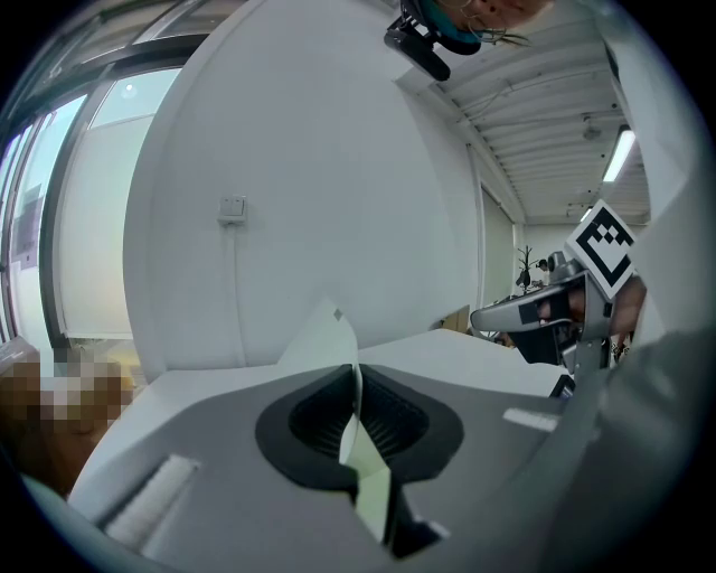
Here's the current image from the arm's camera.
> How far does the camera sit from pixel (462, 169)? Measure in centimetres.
approximately 124.8 centimetres
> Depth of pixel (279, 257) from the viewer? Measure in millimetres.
approximately 532 millimetres
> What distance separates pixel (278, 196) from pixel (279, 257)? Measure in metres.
approximately 0.214 metres
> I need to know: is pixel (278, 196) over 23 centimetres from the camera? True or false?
true
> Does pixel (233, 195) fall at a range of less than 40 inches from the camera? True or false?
true
